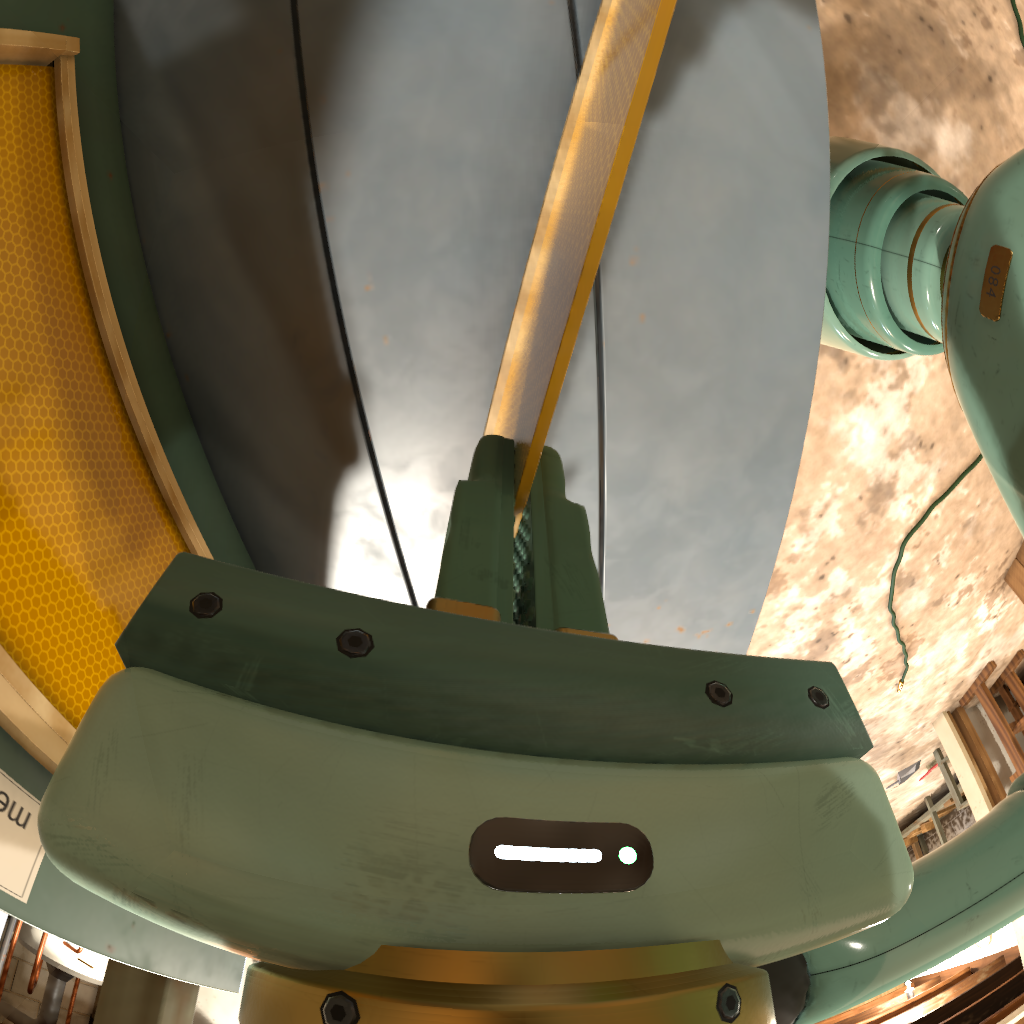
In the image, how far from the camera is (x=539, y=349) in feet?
0.442

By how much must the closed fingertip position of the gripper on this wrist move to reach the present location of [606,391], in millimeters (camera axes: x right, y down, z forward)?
(53, -55, 122)

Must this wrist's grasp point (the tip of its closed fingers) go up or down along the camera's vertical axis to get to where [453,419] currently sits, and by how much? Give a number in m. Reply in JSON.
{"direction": "up", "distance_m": 0.040}

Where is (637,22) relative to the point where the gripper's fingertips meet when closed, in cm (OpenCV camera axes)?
(2.9, -10.3, -7.7)

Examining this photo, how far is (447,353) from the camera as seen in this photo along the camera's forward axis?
0.263m

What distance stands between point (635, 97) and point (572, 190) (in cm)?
6.9

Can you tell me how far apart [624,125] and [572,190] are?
68mm

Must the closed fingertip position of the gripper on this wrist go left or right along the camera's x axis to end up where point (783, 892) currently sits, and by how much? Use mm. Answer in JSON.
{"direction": "right", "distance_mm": 30}

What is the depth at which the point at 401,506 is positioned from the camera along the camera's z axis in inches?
12.63

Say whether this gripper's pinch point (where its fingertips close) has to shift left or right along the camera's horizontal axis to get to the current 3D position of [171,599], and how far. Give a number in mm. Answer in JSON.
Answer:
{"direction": "left", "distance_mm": 45}

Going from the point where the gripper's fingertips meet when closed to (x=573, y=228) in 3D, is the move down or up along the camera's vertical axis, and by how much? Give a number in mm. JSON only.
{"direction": "up", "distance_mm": 60}

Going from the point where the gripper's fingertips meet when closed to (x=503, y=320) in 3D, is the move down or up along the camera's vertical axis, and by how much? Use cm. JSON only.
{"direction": "up", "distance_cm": 8.8}

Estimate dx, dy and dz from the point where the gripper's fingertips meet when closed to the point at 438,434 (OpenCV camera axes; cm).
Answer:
(-4.4, -3.3, 13.9)

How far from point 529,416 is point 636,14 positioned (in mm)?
114

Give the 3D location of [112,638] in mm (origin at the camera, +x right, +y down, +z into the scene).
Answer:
(-192, 61, 182)

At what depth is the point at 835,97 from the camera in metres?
0.693

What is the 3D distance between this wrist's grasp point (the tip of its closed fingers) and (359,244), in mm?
168

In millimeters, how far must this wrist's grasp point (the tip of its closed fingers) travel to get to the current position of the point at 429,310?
142

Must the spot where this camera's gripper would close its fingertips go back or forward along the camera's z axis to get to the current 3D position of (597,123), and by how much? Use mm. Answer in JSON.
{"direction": "back", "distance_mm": 43}

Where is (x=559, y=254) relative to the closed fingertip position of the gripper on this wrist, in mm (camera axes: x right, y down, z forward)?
(14, -63, -18)
